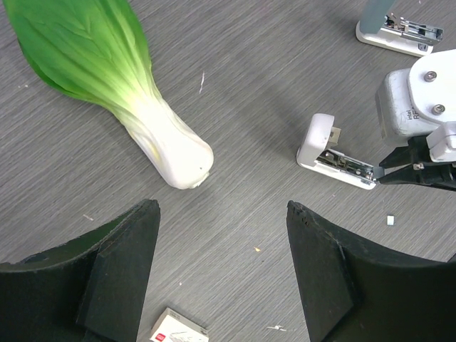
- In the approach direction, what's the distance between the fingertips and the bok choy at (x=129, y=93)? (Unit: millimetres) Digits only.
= 125
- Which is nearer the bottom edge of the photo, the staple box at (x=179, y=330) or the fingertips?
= the staple box at (x=179, y=330)
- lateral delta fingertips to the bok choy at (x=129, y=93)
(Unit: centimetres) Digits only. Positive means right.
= -8.1
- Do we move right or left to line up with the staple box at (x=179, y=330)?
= left
